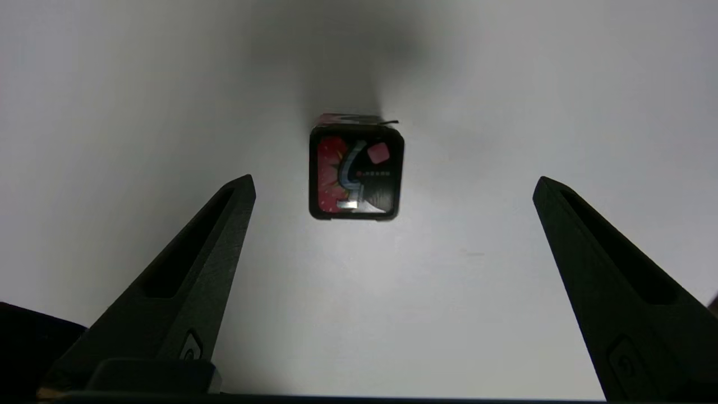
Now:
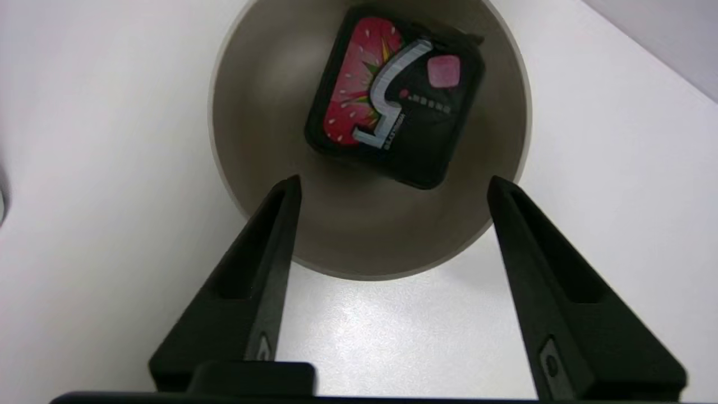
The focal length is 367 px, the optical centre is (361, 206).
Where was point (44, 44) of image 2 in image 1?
out of view
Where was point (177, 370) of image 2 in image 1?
on the gripper
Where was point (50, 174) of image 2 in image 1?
out of view
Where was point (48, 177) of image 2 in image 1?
out of view
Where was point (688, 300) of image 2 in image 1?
out of view
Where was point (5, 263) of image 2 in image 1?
out of view
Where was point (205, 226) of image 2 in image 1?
out of view
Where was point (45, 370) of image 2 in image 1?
out of view
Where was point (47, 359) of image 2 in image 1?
out of view
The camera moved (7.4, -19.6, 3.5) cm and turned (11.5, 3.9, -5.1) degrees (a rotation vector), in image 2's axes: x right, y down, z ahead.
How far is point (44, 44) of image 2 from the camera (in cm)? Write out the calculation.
Match in image 1: out of view, so can't triangulate
Depth by eye ≈ 17.4 cm
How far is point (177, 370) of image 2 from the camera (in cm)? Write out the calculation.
Match in image 1: it moves with the camera, so can't triangulate
Depth by eye ≈ 6.8 cm
